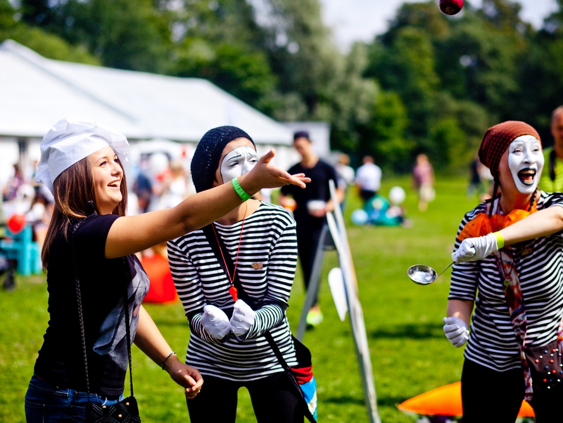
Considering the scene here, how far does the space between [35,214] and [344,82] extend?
40285mm

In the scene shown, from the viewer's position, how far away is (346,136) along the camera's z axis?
173 feet

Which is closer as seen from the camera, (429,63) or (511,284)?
(511,284)

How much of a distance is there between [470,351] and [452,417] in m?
1.46

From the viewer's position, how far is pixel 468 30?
248 feet

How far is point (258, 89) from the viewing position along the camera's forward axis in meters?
48.3

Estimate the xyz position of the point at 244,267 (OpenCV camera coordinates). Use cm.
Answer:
(-16, 25, 280)

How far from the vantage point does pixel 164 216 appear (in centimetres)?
206

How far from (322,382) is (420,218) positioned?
16396 mm

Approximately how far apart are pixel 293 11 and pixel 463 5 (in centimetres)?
4461

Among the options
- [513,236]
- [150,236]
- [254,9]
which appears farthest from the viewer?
[254,9]

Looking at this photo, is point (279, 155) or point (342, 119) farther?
point (342, 119)

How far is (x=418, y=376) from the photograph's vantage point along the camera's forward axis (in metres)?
5.84

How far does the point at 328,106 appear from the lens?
163 ft

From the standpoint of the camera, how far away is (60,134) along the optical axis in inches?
93.7

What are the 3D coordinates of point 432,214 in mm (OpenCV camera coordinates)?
(5488, 115, 22760)

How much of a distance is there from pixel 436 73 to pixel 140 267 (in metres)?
77.9

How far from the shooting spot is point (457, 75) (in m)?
75.3

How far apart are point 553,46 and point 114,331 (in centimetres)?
5229

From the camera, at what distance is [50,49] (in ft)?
159

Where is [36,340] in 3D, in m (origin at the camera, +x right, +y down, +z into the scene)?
(-2.75, 1.44, 6.99)

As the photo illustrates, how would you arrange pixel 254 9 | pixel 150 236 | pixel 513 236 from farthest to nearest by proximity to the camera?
pixel 254 9 → pixel 513 236 → pixel 150 236

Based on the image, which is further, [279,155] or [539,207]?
[279,155]
